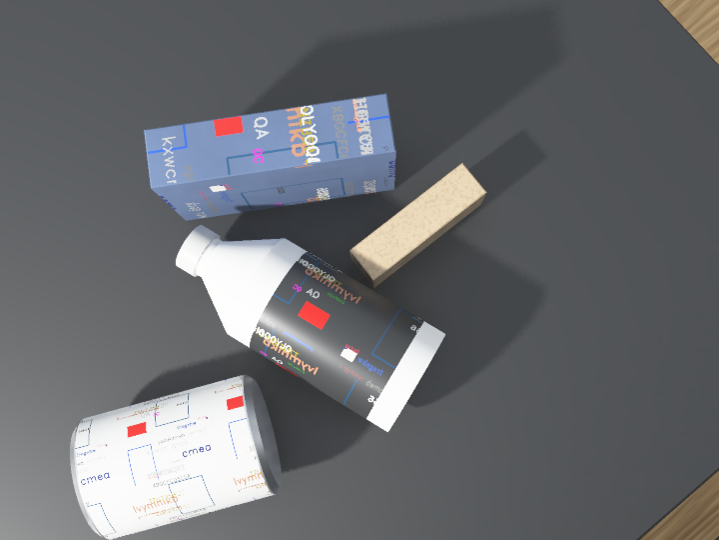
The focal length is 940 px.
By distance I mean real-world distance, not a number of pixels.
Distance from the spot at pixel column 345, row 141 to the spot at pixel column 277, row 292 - 0.096 m
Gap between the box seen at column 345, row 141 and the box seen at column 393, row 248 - 0.020 m
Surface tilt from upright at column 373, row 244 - 90°
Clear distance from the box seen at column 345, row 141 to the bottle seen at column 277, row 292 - 0.012 m
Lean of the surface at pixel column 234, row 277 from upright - 56°
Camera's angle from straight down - 8°
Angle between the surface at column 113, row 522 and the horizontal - 47°
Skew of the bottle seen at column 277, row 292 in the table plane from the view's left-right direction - 31°
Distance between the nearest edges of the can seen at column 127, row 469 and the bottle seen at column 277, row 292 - 0.015 m
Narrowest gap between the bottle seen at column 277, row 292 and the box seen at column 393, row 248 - 0.005 m
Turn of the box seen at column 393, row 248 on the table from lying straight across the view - 38°
